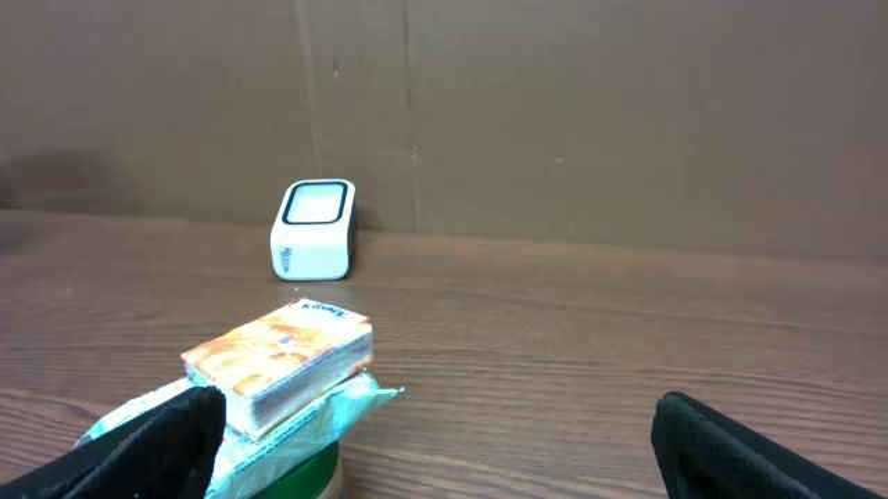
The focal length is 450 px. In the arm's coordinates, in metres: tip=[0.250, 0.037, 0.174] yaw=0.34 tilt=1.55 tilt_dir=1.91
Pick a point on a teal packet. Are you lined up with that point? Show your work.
Teal packet: pixel (254, 462)
Spot straight below the gripper: below the picture
Gap right in the picture ≈ -0.079 m
Gap up in the picture ≈ 0.056 m
Picture right, in the arm's axes = (cos(yaw), sin(yaw)) = (cos(0.34), sin(0.34)) = (0.943, 0.333)
Picture up, in the arm's axes = (-sin(yaw), cos(yaw)) = (-0.333, 0.943)
Move = gap right × picture right + gap up × picture up = -0.079 × (0.943, 0.333) + 0.056 × (-0.333, 0.943) = (-0.093, 0.027) m
Target = tip + move = (0.250, 0.037) + (-0.093, 0.027) = (0.157, 0.064) m
Distance to move = √((-0.093)² + 0.027²) = 0.097 m
Lined up (within 0.02 m)? 0.097 ≥ 0.02, so no
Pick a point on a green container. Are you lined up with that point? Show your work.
Green container: pixel (312, 478)
Spot straight below the gripper: below the picture
Gap right in the picture ≈ -0.064 m
Gap up in the picture ≈ 0.076 m
Picture right, in the arm's axes = (cos(yaw), sin(yaw)) = (cos(0.34), sin(0.34)) = (0.943, 0.333)
Picture up, in the arm's axes = (-sin(yaw), cos(yaw)) = (-0.333, 0.943)
Move = gap right × picture right + gap up × picture up = -0.064 × (0.943, 0.333) + 0.076 × (-0.333, 0.943) = (-0.086, 0.050) m
Target = tip + move = (0.250, 0.037) + (-0.086, 0.050) = (0.164, 0.087) m
Distance to move = √((-0.086)² + 0.050²) = 0.099 m
Lined up (within 0.02 m)? 0.099 ≥ 0.02, so no
